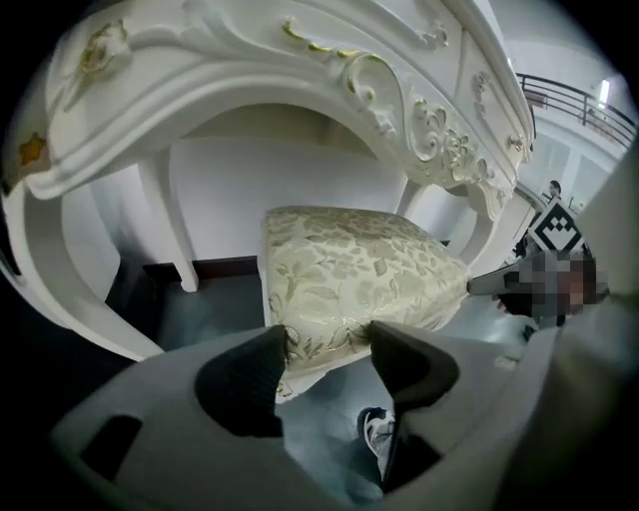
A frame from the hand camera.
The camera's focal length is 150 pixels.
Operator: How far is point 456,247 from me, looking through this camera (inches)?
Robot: 32.7in
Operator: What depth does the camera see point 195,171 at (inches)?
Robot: 12.9in
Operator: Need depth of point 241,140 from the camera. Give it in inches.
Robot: 13.1in
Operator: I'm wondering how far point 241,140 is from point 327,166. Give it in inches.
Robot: 11.2in
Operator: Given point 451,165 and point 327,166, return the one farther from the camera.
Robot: point 327,166
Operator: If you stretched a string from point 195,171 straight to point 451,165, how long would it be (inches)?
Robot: 22.6in
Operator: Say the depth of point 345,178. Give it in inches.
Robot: 20.8in
